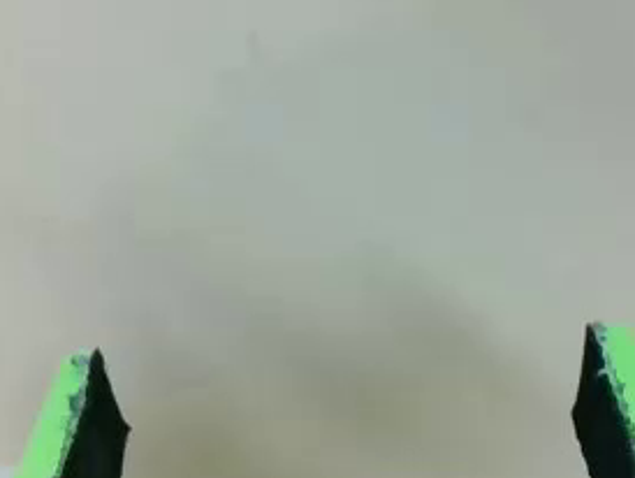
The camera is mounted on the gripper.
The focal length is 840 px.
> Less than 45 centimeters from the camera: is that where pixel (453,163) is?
Yep
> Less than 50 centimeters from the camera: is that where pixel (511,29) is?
Yep
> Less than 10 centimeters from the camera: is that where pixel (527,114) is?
Nope
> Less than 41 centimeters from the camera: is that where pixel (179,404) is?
Yep
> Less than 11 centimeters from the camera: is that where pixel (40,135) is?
Nope
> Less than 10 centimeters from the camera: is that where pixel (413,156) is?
Nope
